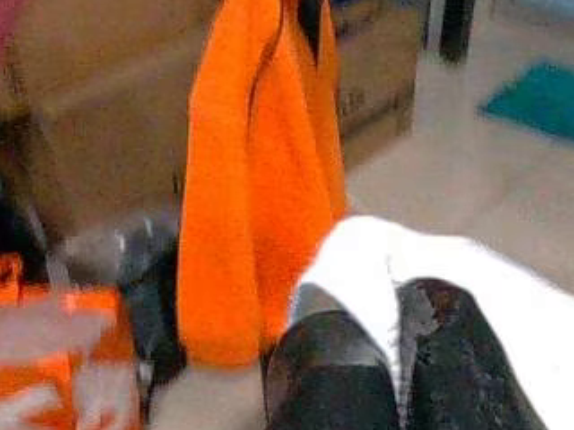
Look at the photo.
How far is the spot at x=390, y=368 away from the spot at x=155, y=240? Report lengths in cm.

106.5 cm.

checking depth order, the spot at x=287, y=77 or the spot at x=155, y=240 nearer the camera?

The spot at x=287, y=77.

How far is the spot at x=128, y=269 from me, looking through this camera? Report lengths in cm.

107.8 cm.

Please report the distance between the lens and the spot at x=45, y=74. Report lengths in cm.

100.6 cm.

